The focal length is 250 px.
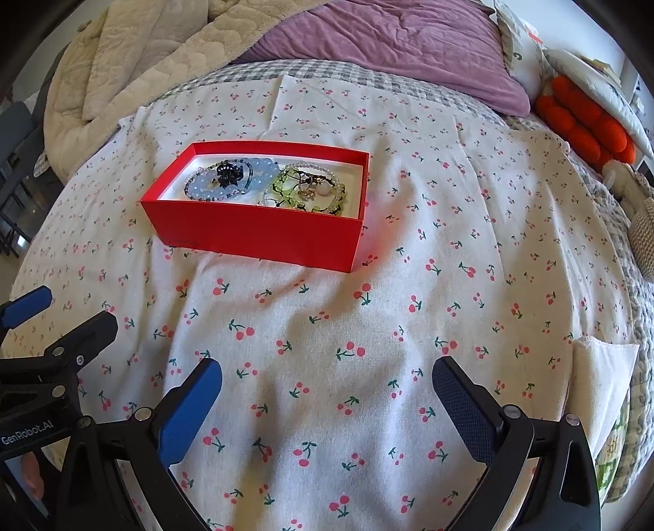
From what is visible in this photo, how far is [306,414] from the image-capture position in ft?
0.46

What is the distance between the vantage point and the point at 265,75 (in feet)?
1.05

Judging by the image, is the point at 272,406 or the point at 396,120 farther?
the point at 396,120

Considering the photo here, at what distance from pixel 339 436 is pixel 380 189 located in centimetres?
22.5

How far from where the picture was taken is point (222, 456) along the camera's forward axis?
126mm

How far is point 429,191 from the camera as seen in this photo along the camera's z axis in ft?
0.81

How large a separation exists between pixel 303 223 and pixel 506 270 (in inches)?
8.05

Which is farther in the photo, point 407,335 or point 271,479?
point 407,335

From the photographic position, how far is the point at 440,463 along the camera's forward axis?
0.420ft

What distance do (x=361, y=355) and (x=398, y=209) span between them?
142mm

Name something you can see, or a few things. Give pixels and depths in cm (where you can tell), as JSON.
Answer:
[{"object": "red box", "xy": [262, 229], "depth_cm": 16.8}, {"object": "green bracelet", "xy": [305, 190]}]

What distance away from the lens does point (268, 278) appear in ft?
0.62

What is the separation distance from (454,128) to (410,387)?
0.38 metres

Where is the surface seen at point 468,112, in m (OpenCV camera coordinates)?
(0.256, -0.320, 0.324)

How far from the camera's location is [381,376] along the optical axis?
0.502 ft

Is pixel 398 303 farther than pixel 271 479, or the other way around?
pixel 398 303

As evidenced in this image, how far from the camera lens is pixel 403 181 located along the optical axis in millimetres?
243

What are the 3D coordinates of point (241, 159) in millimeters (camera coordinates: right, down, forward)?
(-76, -113, 192)
